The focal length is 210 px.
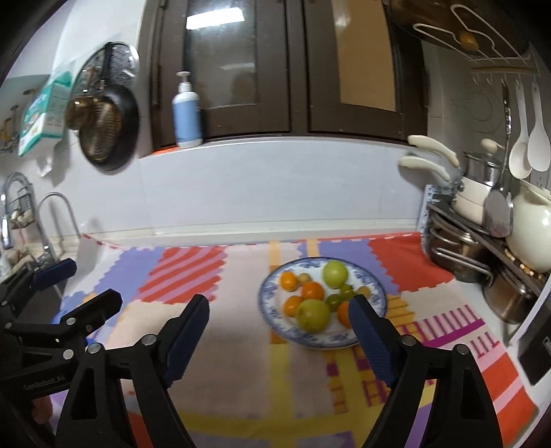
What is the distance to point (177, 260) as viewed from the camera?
1.532 feet

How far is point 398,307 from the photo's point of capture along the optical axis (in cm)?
31.1

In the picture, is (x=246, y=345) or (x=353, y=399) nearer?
(x=353, y=399)

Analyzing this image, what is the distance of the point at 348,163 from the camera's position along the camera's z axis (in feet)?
1.418

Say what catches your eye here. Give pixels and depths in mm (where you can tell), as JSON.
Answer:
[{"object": "plate", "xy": [374, 283], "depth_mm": 357}, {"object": "pot rack", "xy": [479, 225]}, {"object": "large green fruit", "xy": [335, 274], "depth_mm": 352}]

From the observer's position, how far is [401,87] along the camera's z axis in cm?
39.1

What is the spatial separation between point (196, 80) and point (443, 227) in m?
0.669

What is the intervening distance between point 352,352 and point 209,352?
0.649ft

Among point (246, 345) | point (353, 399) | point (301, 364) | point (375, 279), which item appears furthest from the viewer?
point (375, 279)

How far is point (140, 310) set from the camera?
12.46 inches

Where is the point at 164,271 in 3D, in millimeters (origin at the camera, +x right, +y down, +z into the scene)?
(-256, 77, 426)

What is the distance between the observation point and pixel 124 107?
1.021 ft

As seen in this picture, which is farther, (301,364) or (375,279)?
(375,279)

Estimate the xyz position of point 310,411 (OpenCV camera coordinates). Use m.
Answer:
(0.036, 0.197, 0.179)

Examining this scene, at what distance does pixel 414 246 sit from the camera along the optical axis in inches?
18.43

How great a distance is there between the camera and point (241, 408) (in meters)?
0.184

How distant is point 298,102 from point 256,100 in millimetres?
98

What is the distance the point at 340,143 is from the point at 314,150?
5.9 cm
